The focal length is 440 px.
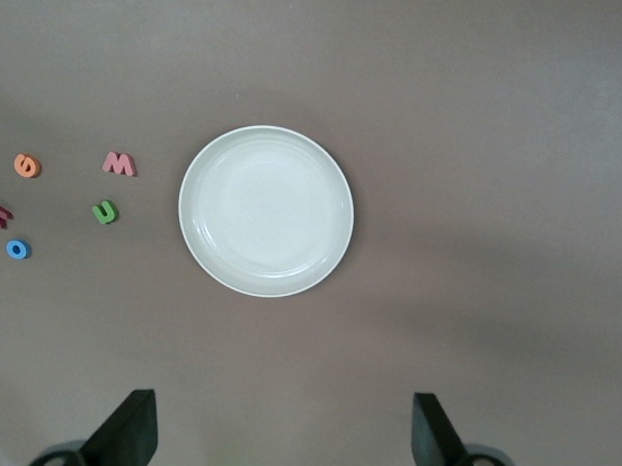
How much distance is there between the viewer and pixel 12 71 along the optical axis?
19.42 inches

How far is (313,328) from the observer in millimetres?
556

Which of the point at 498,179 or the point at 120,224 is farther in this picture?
the point at 120,224

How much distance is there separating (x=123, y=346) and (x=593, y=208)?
24.01 inches

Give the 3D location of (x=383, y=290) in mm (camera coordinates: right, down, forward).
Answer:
(90, 72, 535)

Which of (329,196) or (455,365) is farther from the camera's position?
(455,365)

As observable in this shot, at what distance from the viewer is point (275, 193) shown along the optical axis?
1.662 ft

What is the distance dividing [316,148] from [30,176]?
0.339 meters

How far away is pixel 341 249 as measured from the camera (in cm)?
50.5

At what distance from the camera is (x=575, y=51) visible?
449 mm

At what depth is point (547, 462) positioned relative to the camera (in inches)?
23.09

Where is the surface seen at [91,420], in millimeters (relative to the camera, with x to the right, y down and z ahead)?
(-316, 271, 622)

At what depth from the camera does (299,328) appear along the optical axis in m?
0.557

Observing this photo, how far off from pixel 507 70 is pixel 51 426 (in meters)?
0.761

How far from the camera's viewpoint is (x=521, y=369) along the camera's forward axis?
55.1 centimetres

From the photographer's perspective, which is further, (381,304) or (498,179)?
(381,304)

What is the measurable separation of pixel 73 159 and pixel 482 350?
0.553m

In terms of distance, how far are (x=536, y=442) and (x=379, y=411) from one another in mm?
221

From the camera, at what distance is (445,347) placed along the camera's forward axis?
1.805 ft

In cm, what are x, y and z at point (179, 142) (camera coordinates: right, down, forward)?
(-15.0, -10.4, 50.3)

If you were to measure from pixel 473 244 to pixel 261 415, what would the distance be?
1.199ft
